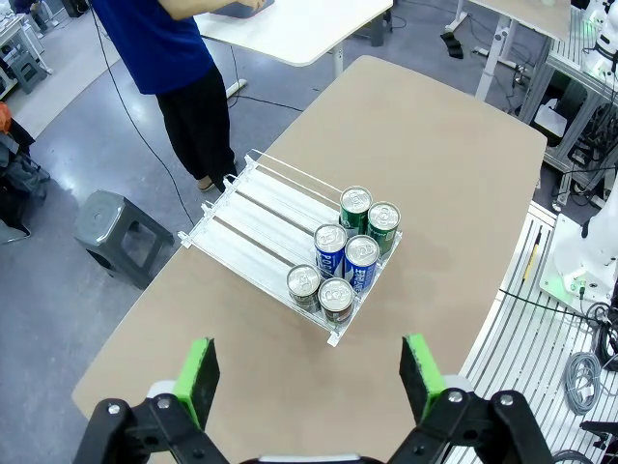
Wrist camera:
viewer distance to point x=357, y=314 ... 2.0 feet.
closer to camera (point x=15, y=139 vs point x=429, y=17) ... Point x=15, y=139.
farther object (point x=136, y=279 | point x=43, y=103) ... Point x=43, y=103.
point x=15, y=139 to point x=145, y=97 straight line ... 3.5 feet.
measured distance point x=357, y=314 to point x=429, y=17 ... 9.6 feet.
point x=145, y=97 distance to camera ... 7.6 feet.
